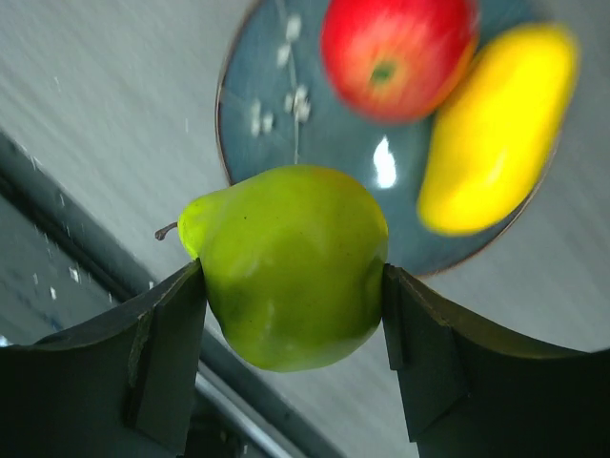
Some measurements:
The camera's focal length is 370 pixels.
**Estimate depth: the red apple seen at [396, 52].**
The red apple seen at [396, 52] sits about 0.167 metres away.

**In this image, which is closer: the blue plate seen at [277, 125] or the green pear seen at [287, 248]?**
That's the green pear.

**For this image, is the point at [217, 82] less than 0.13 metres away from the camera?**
no

